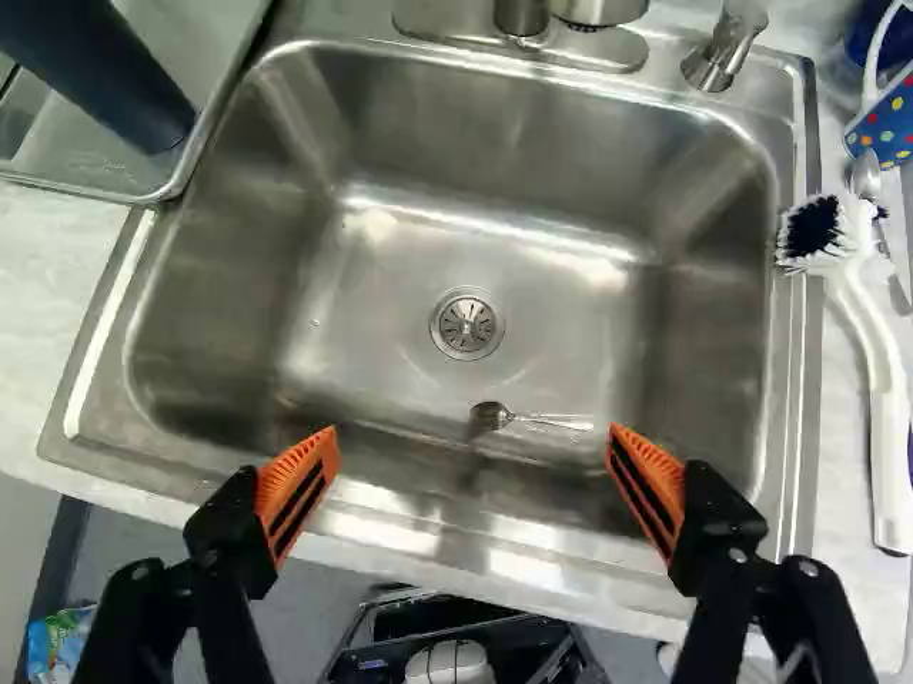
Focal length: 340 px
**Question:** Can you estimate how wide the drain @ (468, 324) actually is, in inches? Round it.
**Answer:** ~4 inches

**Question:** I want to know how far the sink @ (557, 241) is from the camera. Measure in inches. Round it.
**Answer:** ~20 inches

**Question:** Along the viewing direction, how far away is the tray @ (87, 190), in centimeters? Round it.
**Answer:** ~31 centimeters

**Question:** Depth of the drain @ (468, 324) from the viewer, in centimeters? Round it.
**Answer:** ~50 centimeters

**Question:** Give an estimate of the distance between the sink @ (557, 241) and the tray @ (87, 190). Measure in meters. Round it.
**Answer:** ~0.53 meters

